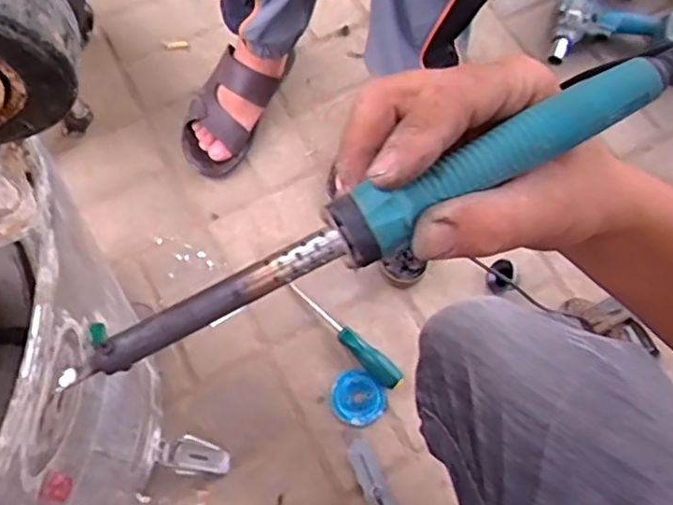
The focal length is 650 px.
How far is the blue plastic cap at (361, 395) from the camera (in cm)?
82.6
